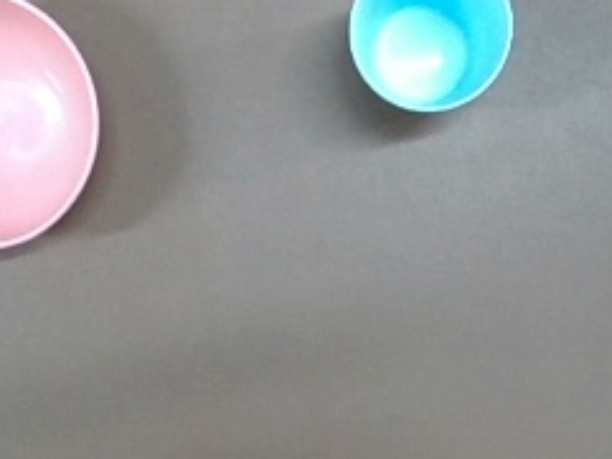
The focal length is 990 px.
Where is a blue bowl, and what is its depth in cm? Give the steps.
Location: (432, 16)
Edge pixels: (351, 27), (511, 27)
Apparent span = 511 - 351 = 160 px
True span ~ 8.1 cm
Distance from the camera = focal length * true span / apparent span = 990 * 8.1 / 160 = 50.1 cm
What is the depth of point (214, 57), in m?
0.546
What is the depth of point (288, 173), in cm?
55.3
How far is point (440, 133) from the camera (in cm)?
54.4
